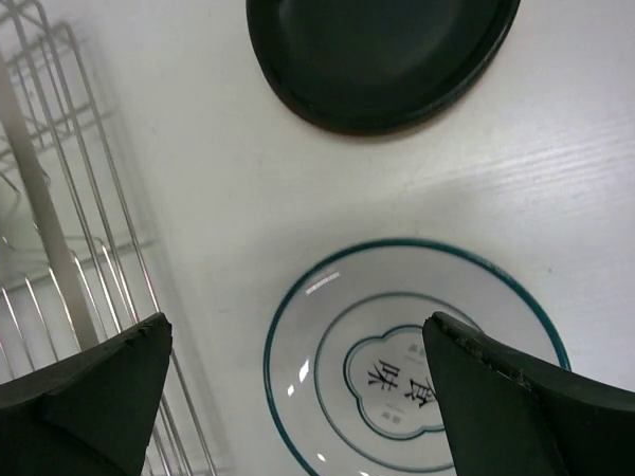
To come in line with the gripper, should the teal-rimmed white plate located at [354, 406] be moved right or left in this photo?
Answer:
Left.
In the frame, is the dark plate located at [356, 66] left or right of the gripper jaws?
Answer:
Right.
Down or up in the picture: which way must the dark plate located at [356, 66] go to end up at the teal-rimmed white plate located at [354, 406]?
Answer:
Down.
